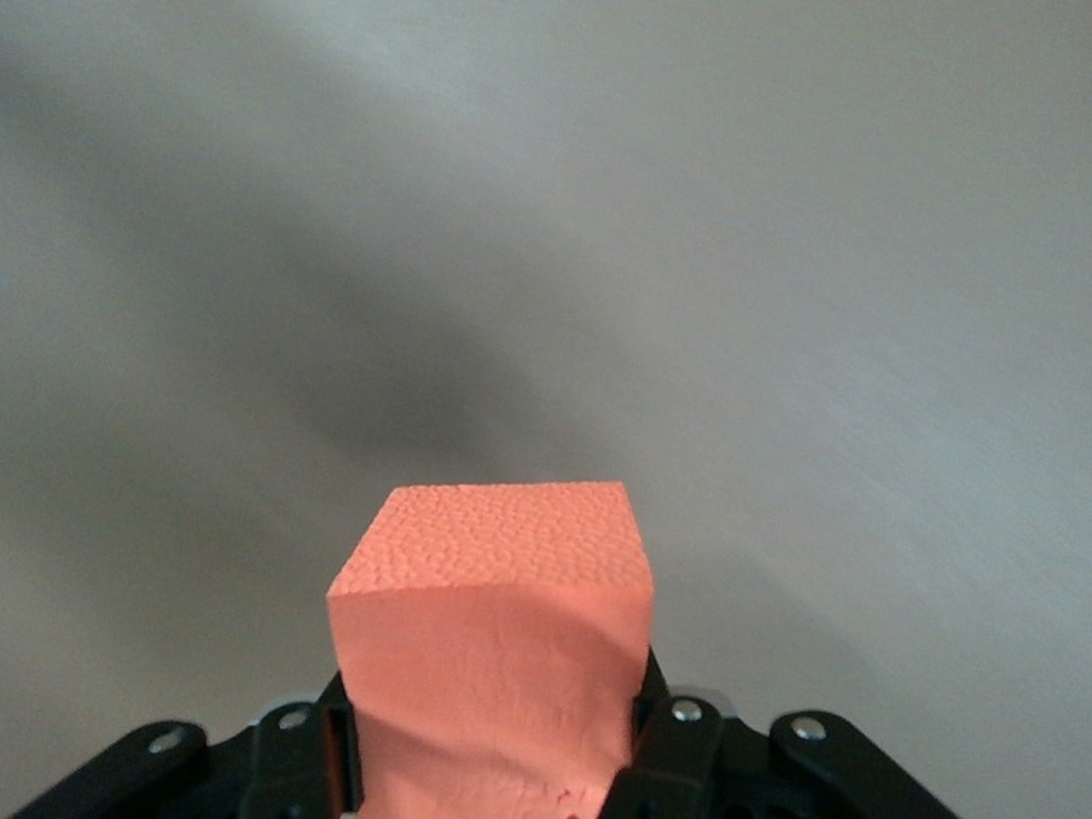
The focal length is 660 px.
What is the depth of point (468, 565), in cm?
13.3
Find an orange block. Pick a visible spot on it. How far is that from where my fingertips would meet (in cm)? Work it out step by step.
Where the fingertips would meet: at (506, 652), depth ~ 16.4 cm
Orange block: at (490, 606), depth ~ 12.6 cm
Forward = object depth - fingertip depth = 12.6 - 16.4 = -3.8 cm
Right of the fingertips ~ -0.1 cm
Down from the fingertips ~ -2.3 cm
Total distance = sqrt(forward**2 + right**2 + down**2) = sqrt((-3.8)**2 + (-0.1)**2 + (-2.3)**2) = 4.4 cm
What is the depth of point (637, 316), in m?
0.294
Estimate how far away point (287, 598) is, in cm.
33.9
